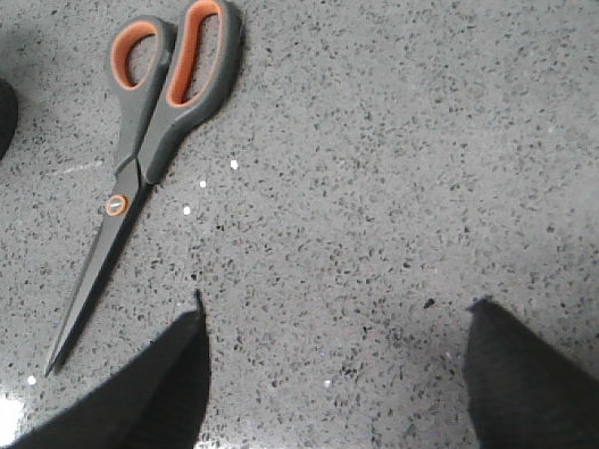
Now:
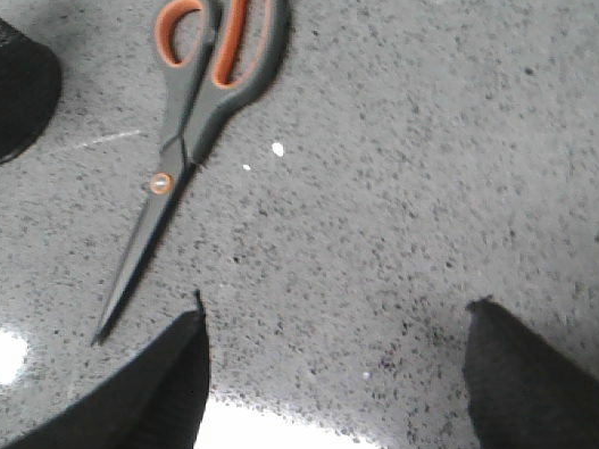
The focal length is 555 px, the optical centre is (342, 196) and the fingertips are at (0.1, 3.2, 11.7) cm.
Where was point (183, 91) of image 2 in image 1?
[138, 113]
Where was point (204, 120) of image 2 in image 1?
[158, 139]
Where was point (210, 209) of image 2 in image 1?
[167, 228]
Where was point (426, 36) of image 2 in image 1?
[376, 47]
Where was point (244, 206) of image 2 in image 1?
[201, 222]
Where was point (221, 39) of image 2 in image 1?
[175, 60]
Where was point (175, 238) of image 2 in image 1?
[132, 259]
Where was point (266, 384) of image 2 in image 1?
[226, 402]
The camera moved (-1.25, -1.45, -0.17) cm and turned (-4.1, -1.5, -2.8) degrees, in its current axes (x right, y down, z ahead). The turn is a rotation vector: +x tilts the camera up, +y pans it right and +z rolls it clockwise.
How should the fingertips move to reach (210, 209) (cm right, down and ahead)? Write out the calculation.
In image 1: (167, 228)
Lens distortion: small
Corrected for the turn = (167, 228) rotated by (4.1, 1.5, 2.8) degrees = (183, 180)
Parallax in y = 180 - 209 = -29 px
Pixels from centre = 180 - 196 = -16 px
Depth = (focal length * move down - pixels from centre * move ahead) / parallax = (555 * (-1.45) - (-16) * (-0.17)) / (-29) = (-804.75 - 2.72) / (-29) = -807.47 / (-29) = 27.8 cm
Right of the camera = (x - centre x) * depth / focal length = (210 - 342) * 27.8 / 555 = -6.6 cm
Down from the camera = (y - centre y) * depth / focal length = (209 - 196) * 27.8 / 555 = 0.7 cm
From the fingertips = (right, down, depth) - fingertips = (-6.6, 0.7, 27.8) - (0.1, 3.2, 11.7) = (-6.7, -2.5, 16.1) cm
If I closed now, would that point be between the fingertips? no
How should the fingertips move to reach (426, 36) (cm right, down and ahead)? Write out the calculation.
In image 1: (376, 47)
Lens distortion: small
Corrected for the turn = (376, 47) rotated by (4.1, 1.5, 2.8) degrees = (400, 5)
Parallax in y = 5 - 36 = -31 px
Pixels from centre = 5 - 196 = -191 px
Depth = (focal length * move down - pixels from centre * move ahead) / parallax = (555 * (-1.45) - (-191) * (-0.17)) / (-31) = (-804.75 - 32.47) / (-31) = -837.22 / (-31) = 27.0 cm
Right of the camera = (x - centre x) * depth / focal length = (426 - 342) * 27.0 / 555 = 4.1 cm
Down from the camera = (y - centre y) * depth / focal length = (36 - 196) * 27.0 / 555 = -7.8 cm
From the fingertips = (right, down, depth) - fingertips = (4.1, -7.8, 27.0) - (0.1, 3.2, 11.7) = (4.0, -11.0, 15.3) cm
If I closed now, would that point be between the fingertips? no
